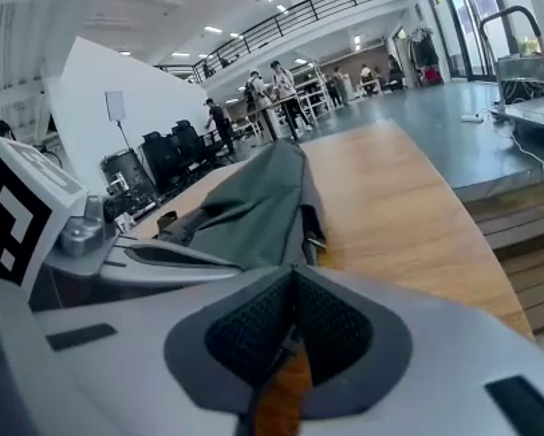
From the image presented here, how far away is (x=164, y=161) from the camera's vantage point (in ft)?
11.06

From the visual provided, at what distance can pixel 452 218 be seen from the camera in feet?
0.66

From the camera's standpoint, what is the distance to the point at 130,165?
2.92 metres

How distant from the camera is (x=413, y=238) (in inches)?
8.67

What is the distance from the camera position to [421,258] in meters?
0.19

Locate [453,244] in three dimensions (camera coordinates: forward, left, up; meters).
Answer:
(0.177, -0.196, -0.040)

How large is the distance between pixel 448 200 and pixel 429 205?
1.11 inches

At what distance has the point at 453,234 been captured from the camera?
18.6 cm

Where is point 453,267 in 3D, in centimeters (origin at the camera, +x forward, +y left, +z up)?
(16.0, -17.8, -6.0)

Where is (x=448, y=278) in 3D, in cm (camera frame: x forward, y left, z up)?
(15.7, -16.6, -6.8)

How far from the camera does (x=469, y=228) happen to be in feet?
0.57

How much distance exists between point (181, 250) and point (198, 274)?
0.04 m

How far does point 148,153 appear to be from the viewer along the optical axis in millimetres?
3259

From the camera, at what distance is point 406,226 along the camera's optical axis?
0.791ft
